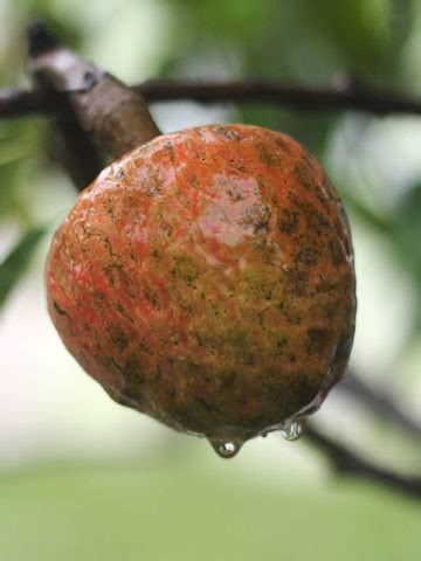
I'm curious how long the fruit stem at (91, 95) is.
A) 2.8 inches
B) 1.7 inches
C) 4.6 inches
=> B
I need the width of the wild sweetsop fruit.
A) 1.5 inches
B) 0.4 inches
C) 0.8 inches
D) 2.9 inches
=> D
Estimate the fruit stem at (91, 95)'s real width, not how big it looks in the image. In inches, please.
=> 0.6 inches
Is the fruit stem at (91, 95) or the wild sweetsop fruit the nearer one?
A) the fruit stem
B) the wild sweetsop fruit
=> B
